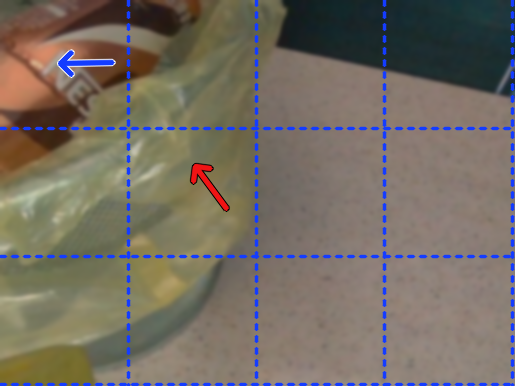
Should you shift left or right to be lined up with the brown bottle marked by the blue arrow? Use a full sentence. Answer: Relative to the end effector, the brown bottle marked by the blue arrow falls on the left.
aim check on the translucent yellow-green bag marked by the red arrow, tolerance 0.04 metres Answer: Nope
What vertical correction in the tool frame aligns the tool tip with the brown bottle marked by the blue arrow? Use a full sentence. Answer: In the eye-in-hand camera, the up/down gap between the gripper's aim and the brown bottle marked by the blue arrow is 0.030 metres up.
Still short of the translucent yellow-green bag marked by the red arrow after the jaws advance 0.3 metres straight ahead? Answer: Nope
